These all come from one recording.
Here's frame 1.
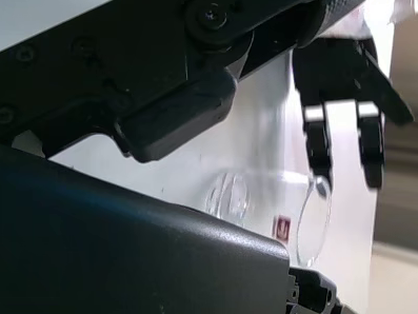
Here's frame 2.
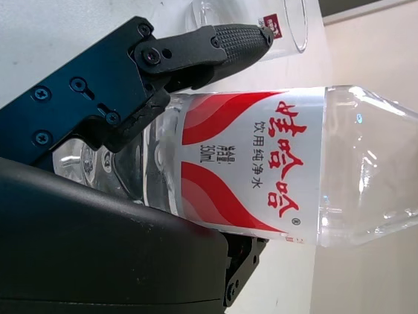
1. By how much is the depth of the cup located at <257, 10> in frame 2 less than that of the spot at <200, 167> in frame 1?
79 millimeters
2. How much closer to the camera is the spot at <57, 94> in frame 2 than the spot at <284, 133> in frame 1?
345 millimeters
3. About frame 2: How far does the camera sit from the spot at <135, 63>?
roughly 81 millimeters
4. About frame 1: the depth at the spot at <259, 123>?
roughly 374 millimeters
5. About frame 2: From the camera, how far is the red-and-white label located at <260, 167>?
roughly 82 millimeters
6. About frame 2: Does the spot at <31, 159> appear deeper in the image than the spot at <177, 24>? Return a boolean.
false
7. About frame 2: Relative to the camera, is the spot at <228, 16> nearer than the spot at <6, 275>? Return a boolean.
false
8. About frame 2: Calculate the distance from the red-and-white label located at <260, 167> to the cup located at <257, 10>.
roughly 197 millimeters
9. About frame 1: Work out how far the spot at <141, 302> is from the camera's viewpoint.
roughly 64 millimeters
